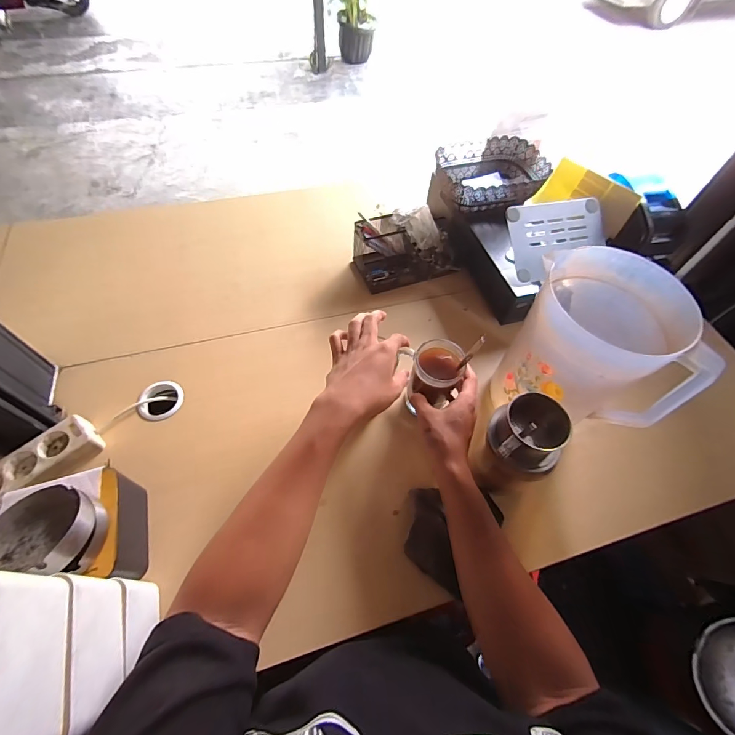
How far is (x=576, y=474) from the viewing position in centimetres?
56.6

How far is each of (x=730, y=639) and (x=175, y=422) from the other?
5.119ft

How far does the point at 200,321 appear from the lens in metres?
0.67

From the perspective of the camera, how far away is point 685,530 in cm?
105.5

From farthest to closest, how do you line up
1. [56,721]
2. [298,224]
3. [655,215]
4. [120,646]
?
[298,224] > [655,215] > [120,646] > [56,721]

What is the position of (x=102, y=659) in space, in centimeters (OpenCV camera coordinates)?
(-23.2, 25.6, 32.6)

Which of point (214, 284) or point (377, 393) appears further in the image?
point (214, 284)

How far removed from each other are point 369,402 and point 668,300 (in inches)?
14.46

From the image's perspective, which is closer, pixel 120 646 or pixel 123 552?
pixel 120 646

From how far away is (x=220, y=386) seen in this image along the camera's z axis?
1.986 ft

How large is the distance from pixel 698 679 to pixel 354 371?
143.5 centimetres

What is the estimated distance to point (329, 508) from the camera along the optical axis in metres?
0.51

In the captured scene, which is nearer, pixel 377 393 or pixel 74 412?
pixel 377 393

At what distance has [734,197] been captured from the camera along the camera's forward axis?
2.104 feet

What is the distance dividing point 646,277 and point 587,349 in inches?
5.90

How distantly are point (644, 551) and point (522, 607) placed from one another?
111.7 cm

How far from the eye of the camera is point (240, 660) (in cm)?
27.9

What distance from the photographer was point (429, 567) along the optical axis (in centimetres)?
46.3

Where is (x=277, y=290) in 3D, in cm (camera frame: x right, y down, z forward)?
(-17.8, -15.2, 74.0)

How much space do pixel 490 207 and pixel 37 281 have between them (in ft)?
2.79

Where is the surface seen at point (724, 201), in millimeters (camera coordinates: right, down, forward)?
(625, -290, 651)

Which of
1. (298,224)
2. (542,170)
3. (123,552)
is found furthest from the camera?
(298,224)

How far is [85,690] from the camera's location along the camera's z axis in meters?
0.30
